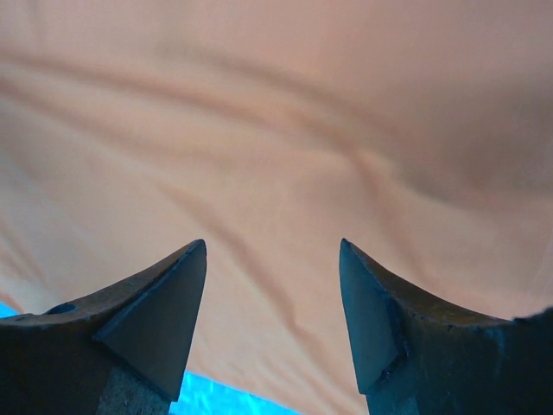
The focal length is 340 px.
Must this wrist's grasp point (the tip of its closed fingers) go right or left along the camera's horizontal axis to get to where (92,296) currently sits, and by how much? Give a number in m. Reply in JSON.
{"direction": "left", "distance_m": 0.044}

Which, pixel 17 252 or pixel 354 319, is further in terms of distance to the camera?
pixel 17 252

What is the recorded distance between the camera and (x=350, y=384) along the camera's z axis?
0.273m

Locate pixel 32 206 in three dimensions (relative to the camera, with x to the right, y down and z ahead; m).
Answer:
(-0.241, 0.000, 0.323)

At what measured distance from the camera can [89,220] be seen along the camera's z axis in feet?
0.975

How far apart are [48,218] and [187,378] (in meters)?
0.221

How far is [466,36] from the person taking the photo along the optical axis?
13.7cm

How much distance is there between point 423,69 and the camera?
0.149m

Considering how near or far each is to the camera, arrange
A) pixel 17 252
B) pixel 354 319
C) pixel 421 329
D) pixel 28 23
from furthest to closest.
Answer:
pixel 17 252, pixel 28 23, pixel 354 319, pixel 421 329

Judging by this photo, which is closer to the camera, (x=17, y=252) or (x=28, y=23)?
(x=28, y=23)

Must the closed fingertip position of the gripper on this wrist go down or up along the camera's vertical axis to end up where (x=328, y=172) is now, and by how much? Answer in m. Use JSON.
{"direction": "up", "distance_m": 0.037}

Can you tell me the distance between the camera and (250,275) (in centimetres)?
25.4

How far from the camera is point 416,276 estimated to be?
0.201 meters

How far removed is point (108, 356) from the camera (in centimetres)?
6.8

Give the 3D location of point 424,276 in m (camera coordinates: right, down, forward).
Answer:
(0.083, 0.041, 0.199)

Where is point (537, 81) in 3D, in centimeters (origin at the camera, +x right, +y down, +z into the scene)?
(10.3, -5.0, 13.6)

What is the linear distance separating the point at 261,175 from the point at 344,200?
0.171 ft

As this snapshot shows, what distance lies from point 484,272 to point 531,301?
29mm

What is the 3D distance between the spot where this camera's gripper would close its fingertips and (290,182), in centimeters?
6.2

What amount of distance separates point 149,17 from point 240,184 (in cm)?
10.6

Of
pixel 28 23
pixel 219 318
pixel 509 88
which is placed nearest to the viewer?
pixel 509 88

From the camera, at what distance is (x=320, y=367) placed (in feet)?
0.907

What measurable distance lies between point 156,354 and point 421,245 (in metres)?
0.150

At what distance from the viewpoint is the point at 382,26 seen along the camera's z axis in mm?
147

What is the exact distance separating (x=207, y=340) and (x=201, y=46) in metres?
0.255

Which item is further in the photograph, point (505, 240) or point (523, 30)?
point (505, 240)

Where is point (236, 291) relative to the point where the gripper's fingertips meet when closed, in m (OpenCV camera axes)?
(-0.032, 0.050, 0.120)
